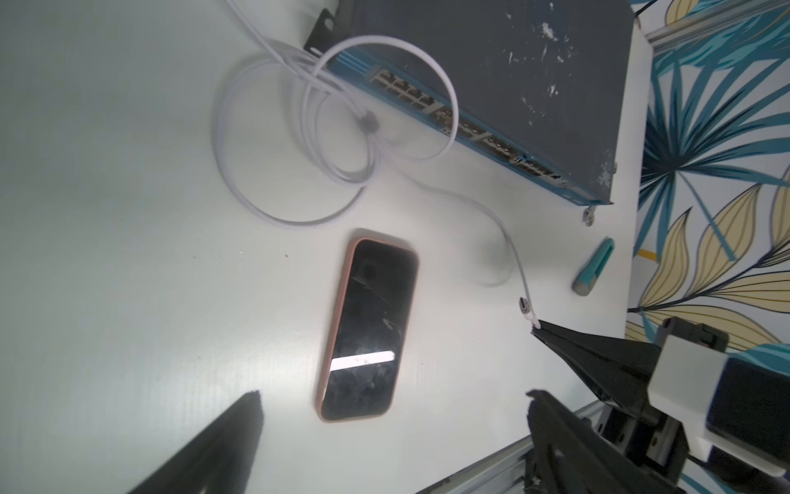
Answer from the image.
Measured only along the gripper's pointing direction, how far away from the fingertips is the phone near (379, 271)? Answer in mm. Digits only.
149

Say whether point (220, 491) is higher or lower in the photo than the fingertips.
lower

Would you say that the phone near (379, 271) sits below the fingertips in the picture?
no

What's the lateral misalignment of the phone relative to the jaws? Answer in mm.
left 13

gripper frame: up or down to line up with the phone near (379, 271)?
down

